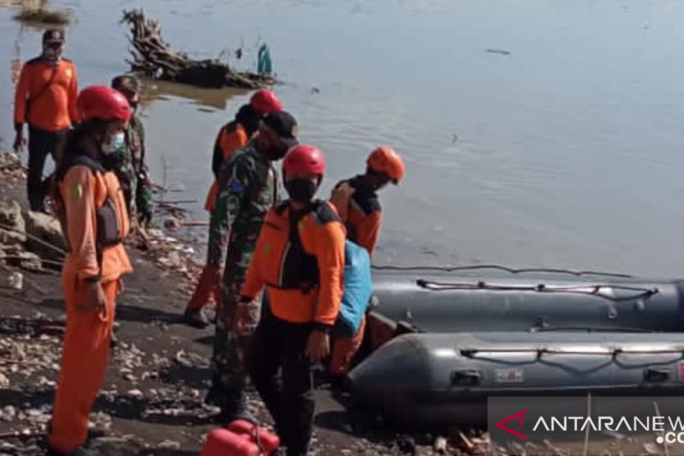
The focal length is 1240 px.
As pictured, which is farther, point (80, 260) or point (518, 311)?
point (518, 311)

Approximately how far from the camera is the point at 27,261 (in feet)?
29.1

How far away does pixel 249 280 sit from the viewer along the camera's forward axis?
597 cm

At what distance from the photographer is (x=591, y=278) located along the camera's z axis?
946 centimetres

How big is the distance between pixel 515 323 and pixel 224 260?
2516 mm

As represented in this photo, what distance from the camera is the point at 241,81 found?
26.1 m

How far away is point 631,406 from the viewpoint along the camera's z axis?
7902 millimetres

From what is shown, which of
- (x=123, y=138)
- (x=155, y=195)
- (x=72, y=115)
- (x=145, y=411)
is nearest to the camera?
(x=145, y=411)

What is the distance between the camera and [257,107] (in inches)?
318

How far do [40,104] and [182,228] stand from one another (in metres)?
3.80

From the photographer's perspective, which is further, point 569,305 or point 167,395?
point 569,305

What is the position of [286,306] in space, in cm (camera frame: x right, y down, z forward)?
(-25, 36, 566)

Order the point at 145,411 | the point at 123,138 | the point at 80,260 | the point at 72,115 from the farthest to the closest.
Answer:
the point at 72,115 → the point at 123,138 → the point at 145,411 → the point at 80,260

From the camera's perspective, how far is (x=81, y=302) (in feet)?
17.3

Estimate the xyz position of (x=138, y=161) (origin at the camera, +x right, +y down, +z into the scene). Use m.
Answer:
(-1.41, -0.46, 8.59)

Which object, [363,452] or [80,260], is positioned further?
[363,452]

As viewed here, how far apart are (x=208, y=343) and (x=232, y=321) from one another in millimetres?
1870

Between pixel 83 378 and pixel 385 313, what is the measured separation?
3.29 meters

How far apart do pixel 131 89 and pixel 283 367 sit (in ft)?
9.50

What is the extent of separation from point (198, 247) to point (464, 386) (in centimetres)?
568

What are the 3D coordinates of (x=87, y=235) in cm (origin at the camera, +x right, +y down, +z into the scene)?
(-106, 3, 518)

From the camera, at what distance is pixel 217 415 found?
21.8 ft

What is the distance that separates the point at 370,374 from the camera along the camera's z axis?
727 centimetres
